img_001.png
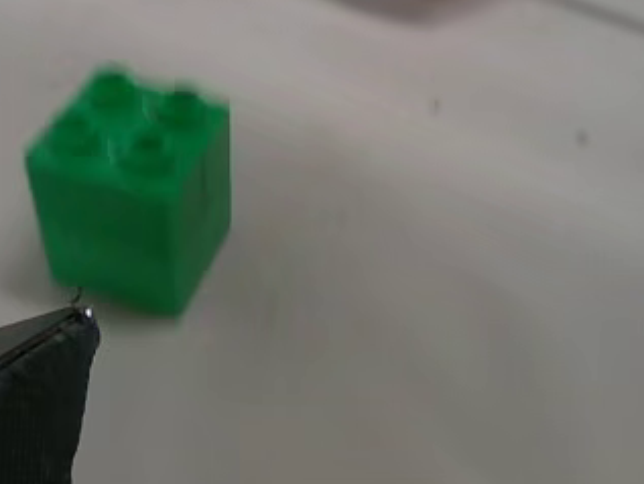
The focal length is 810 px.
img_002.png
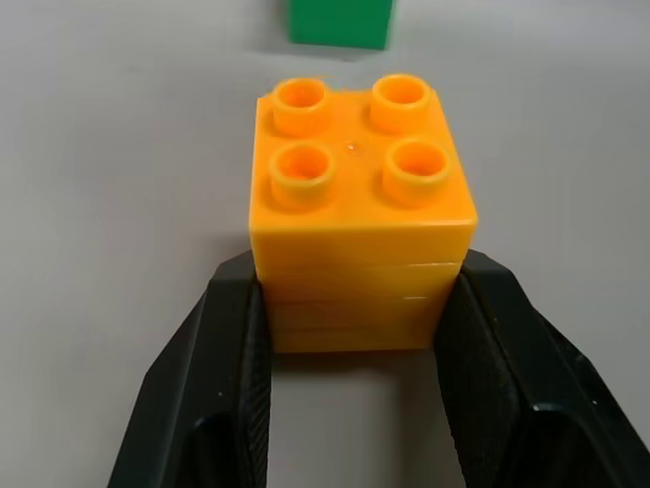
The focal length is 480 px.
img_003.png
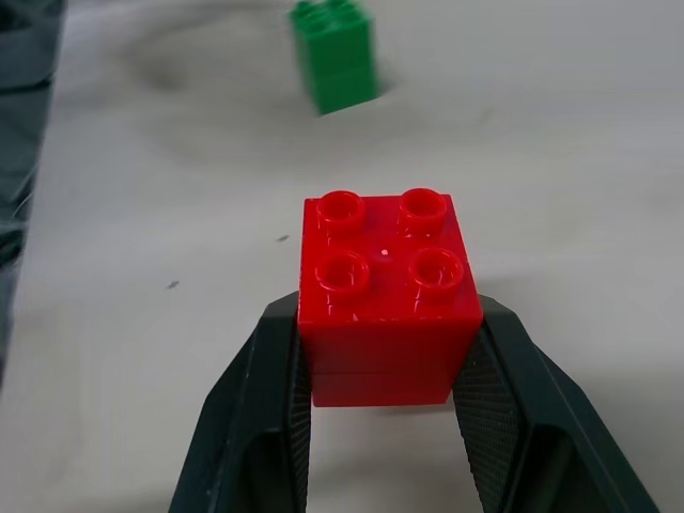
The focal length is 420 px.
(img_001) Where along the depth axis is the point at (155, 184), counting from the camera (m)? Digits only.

0.160

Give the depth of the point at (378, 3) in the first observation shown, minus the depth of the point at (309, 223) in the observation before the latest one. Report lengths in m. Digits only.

0.224

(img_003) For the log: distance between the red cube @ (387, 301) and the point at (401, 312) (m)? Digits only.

0.003

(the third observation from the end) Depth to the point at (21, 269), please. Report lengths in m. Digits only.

0.190

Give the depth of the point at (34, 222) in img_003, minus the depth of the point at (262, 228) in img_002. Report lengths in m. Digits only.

0.108

